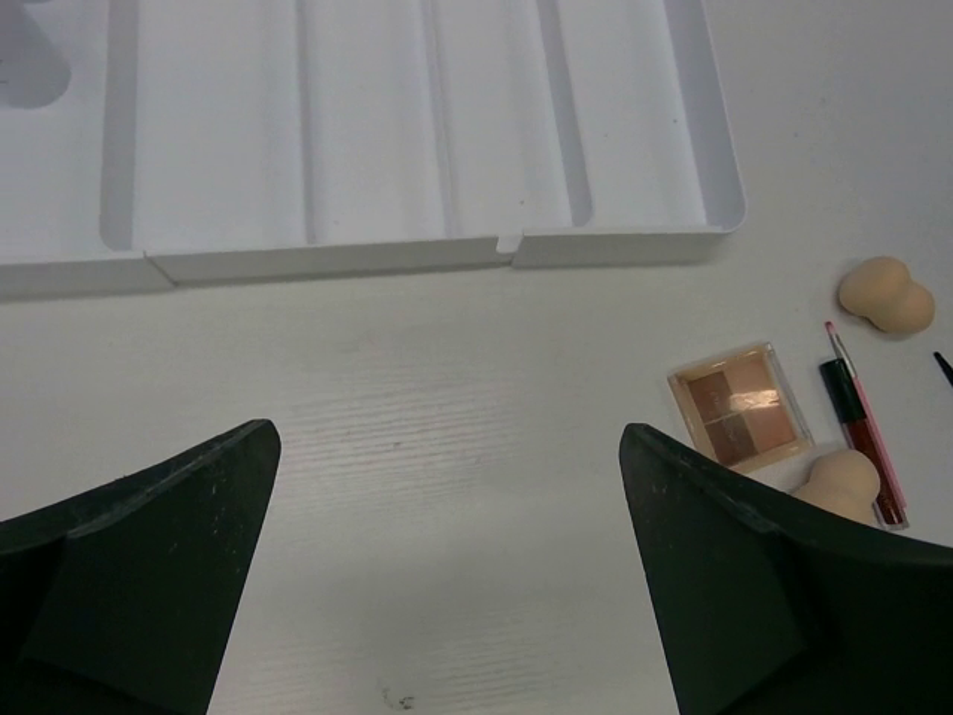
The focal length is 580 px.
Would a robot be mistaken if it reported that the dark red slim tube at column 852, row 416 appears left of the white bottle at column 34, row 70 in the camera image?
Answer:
yes
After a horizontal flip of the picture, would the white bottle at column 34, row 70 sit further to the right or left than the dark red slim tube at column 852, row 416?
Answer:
right
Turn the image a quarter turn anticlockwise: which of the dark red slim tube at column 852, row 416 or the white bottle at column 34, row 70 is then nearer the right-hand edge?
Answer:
the dark red slim tube
